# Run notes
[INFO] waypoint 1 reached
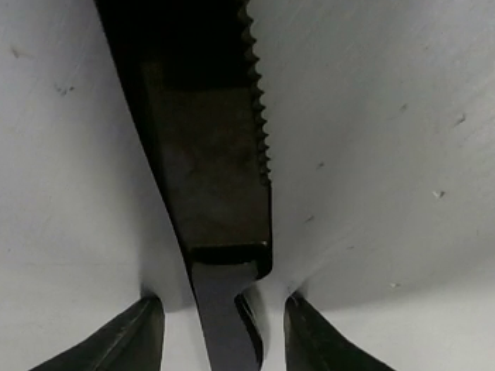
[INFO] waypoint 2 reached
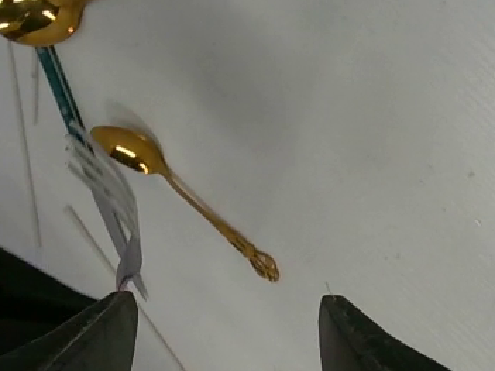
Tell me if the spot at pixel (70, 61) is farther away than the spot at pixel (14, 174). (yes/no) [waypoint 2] no
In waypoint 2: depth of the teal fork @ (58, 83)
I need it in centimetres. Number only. 41.5
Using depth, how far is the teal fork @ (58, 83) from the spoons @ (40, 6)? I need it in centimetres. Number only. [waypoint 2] 6.6
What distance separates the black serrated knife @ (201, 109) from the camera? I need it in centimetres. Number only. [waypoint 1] 8.1
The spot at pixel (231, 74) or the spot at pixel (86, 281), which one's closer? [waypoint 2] spot at pixel (231, 74)
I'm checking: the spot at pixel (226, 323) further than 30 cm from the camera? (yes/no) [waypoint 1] no
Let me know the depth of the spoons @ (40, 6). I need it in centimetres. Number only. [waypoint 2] 36.2
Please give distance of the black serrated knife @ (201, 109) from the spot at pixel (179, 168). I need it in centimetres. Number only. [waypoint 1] 1.4
